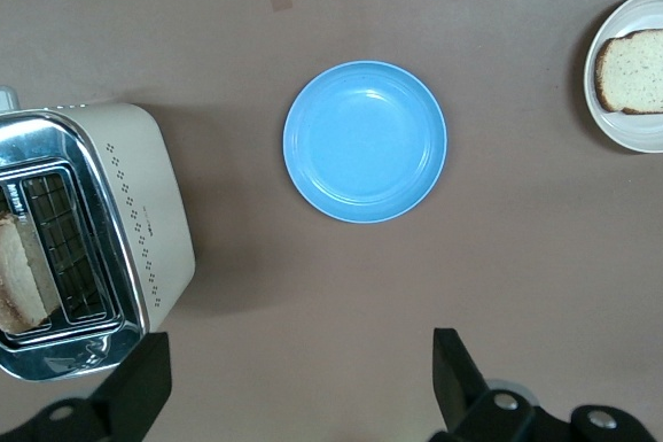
Query: How far does the arm still need to advance before the fingertips are even with the toaster at (134, 201) in m?
Result: 0.266
Query: Lateral offset, tool tip to the toaster at (134, 201) in m? Count right as positive.
Result: -0.182
Query: How far vertically does the toaster at (134, 201) sit from the gripper's forward line, in the gripper's own frame in m? Count up as positive.
Result: 0.010
